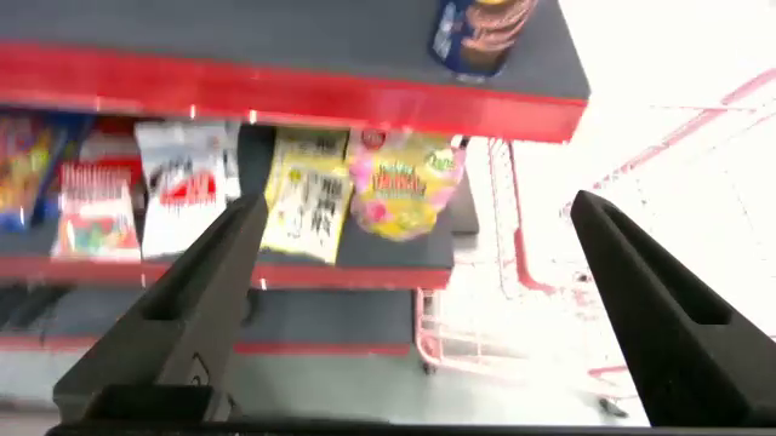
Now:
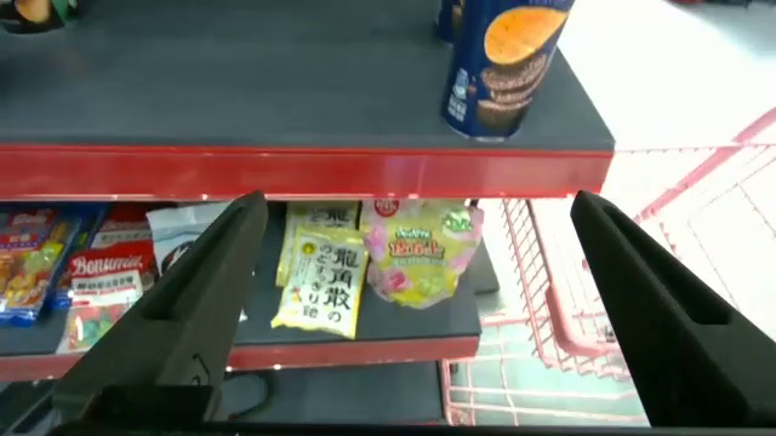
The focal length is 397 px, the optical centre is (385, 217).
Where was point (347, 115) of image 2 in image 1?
[336, 42]
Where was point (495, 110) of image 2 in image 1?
[477, 50]
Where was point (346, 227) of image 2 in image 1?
[333, 156]
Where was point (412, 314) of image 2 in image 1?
[391, 245]
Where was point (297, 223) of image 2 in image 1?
[286, 149]
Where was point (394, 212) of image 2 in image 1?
[380, 146]
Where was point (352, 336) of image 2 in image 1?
[332, 261]
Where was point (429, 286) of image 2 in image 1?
[409, 220]
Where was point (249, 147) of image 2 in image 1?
[238, 66]
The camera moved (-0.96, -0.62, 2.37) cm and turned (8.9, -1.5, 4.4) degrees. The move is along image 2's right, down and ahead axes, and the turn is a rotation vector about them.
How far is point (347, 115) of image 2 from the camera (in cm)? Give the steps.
Same point in image 1: (336, 42)
Lens distortion: small
Corrected for the turn = (336, 42) rotated by (-8.9, 1.5, -4.4) degrees = (339, 115)
Disparity in x = 339 - 347 = -8 px, too small to triangulate
Estimated depth ≈ 30.8 cm
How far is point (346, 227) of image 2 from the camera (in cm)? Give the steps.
Same point in image 1: (333, 156)
Lens distortion: small
Corrected for the turn = (333, 156) rotated by (-8.9, 1.5, -4.4) degrees = (342, 222)
Disparity in y = 222 - 227 = -5 px, too small to triangulate
Estimated depth ≈ 73.1 cm
